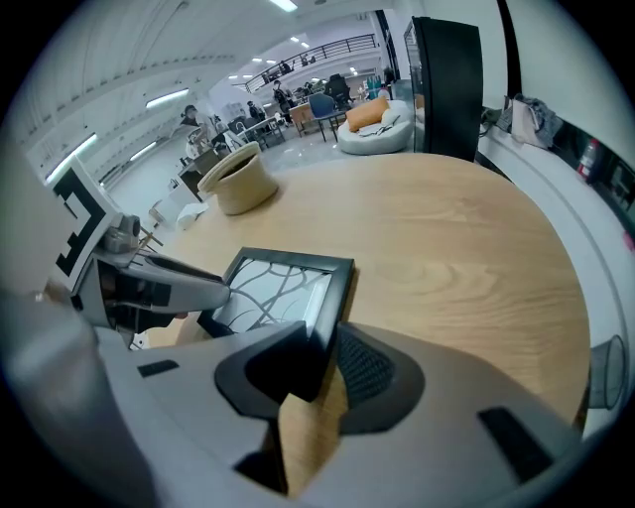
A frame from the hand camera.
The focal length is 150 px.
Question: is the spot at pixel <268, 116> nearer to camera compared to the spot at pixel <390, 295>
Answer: nope

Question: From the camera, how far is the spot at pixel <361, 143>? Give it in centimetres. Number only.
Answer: 128.2

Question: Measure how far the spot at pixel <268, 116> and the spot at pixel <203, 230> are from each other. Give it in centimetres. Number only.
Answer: 522.6

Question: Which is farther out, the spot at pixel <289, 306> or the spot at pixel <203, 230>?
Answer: spot at pixel <203, 230>

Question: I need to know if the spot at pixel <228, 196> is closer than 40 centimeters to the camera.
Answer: yep

